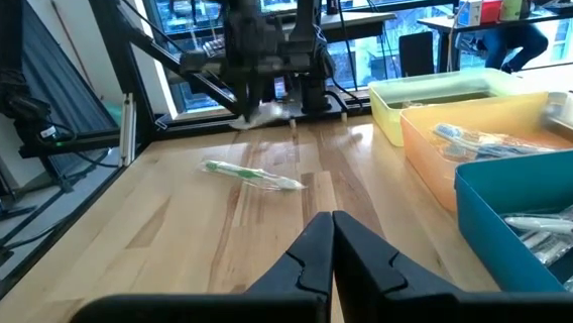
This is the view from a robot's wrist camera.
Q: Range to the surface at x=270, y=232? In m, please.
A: Approx. 0.38m.
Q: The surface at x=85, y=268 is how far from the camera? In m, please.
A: Approx. 0.37m.
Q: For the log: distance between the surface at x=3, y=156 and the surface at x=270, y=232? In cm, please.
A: Approx. 279cm.
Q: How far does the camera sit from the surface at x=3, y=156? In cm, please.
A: Approx. 237cm.
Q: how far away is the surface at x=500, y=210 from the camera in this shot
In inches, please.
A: Approx. 13in.
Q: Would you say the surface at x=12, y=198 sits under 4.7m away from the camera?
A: Yes.
